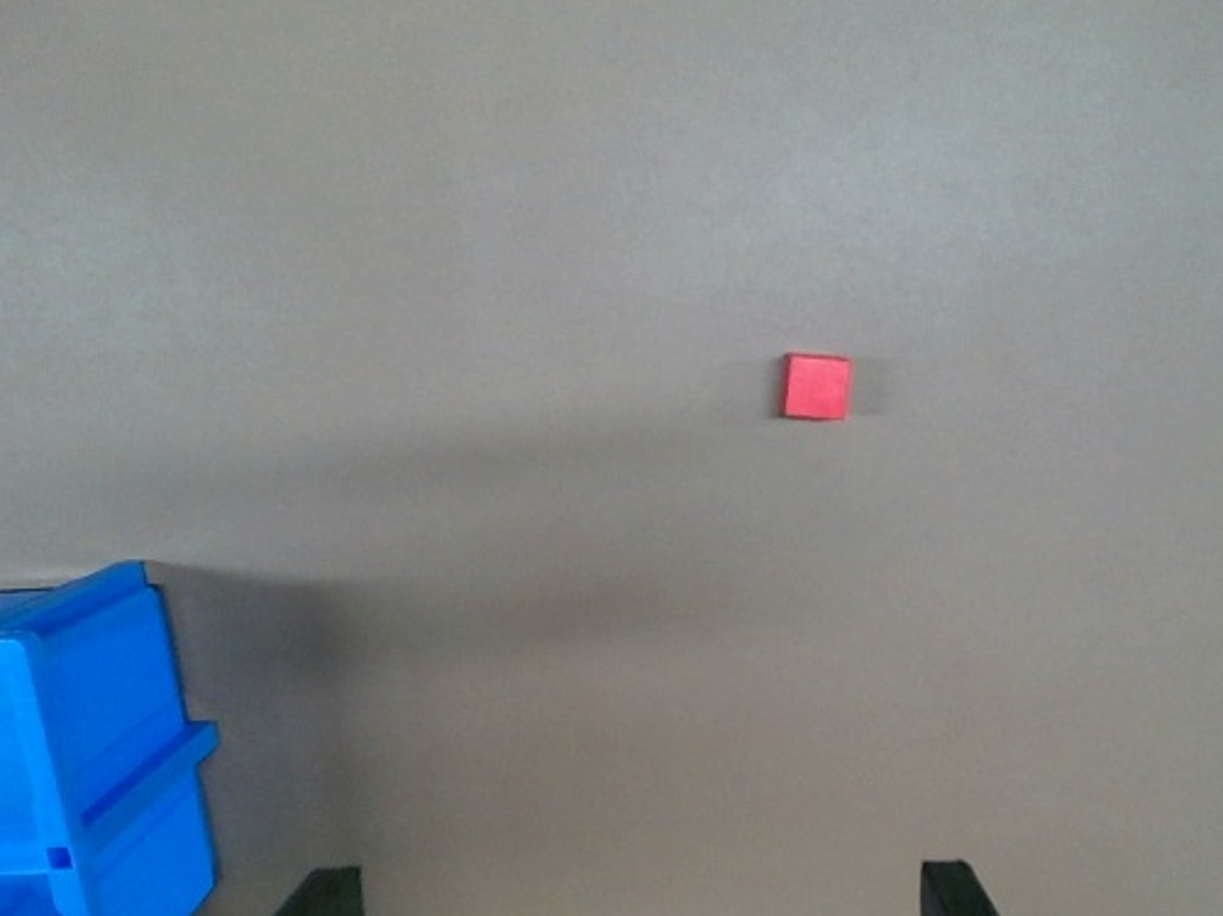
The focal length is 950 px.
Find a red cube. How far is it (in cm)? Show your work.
Location: (814, 387)
Edge pixels: (781, 384), (849, 390)
Apparent span = √((849 - 781)² + (390 - 384)²) = 68 px
Real span ≈ 4.0 cm
Depth = focal length × real span / apparent span = 950 × 4.0 / 68 = 55.9 cm
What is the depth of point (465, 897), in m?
0.672
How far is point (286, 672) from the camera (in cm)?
63.2
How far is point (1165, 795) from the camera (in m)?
0.645
